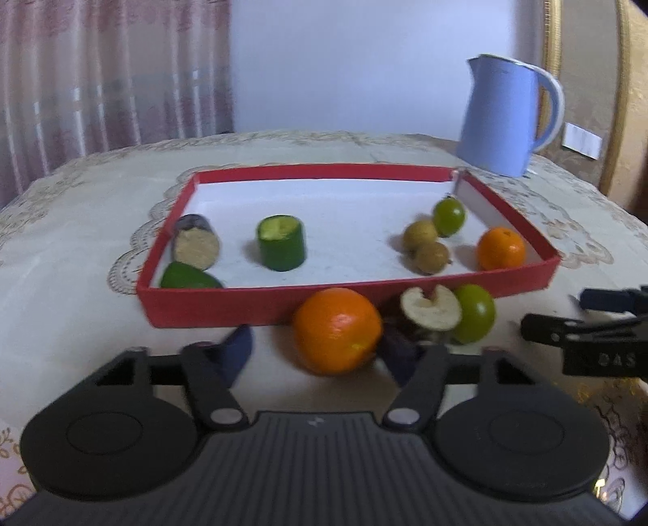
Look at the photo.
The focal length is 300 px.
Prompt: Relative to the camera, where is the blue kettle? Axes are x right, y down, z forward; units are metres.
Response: (0.332, -0.211, 0.449)

